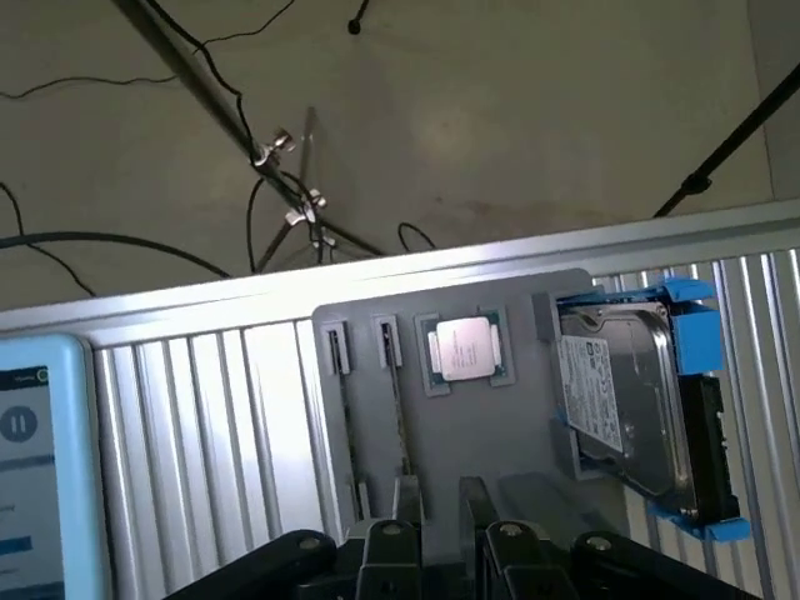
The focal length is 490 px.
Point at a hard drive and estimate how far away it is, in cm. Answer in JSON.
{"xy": [623, 399], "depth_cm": 25.4}
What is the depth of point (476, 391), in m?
0.36
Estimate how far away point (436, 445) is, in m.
0.35
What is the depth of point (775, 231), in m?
0.38
